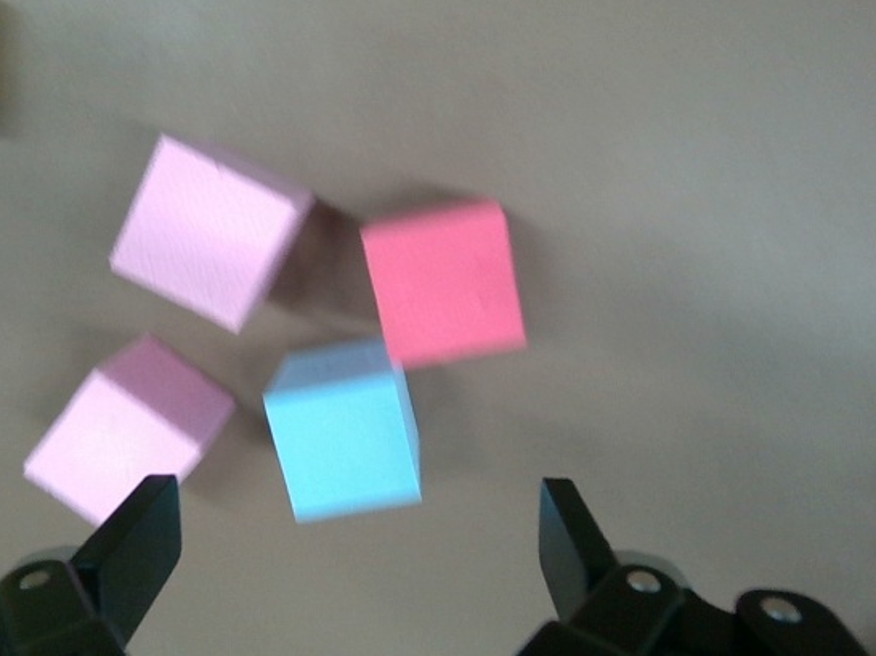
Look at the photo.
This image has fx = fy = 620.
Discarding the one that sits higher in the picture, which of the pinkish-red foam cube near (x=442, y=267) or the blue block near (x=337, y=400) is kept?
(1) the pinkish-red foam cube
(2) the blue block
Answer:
(2)
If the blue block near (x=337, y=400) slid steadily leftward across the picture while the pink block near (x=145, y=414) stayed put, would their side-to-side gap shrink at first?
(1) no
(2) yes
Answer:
(2)
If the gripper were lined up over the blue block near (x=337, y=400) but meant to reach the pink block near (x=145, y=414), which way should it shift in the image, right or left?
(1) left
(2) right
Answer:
(1)
